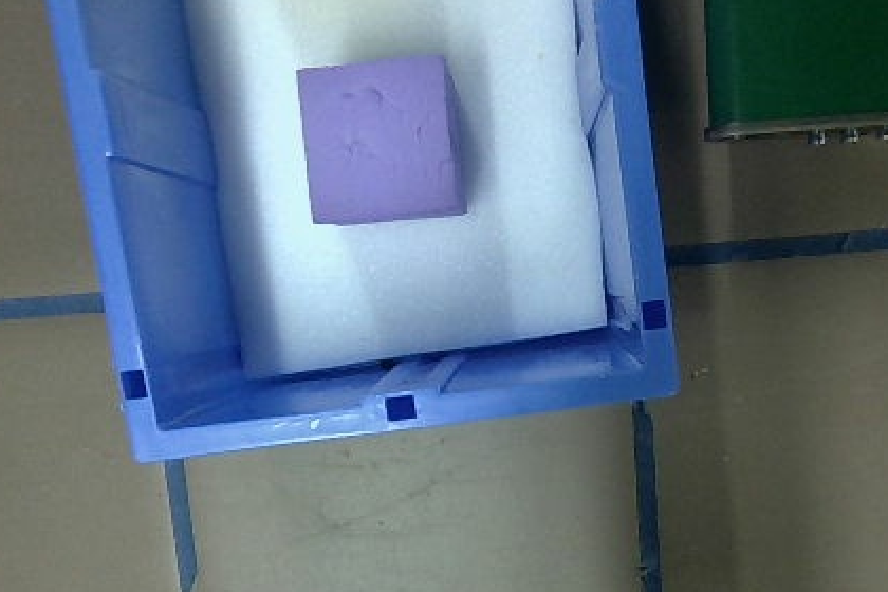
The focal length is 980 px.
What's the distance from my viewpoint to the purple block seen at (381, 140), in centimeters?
approx. 39.5 centimeters
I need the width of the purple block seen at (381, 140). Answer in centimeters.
approx. 6.2 centimeters
